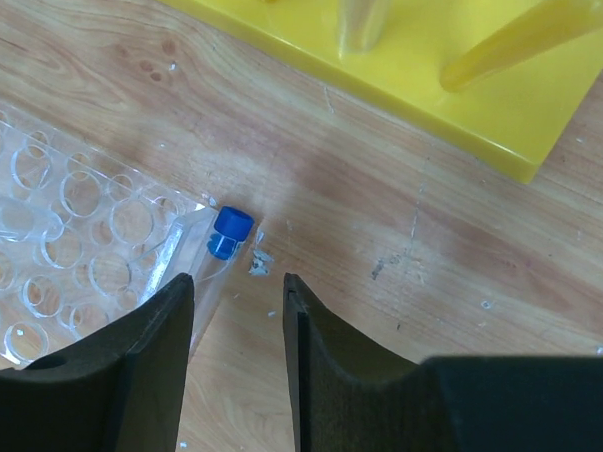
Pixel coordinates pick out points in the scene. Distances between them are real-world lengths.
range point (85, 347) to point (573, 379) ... 8 centimeters.
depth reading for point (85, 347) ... 8 centimeters.
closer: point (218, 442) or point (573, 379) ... Point (573, 379).
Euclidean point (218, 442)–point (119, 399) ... 12 centimeters.
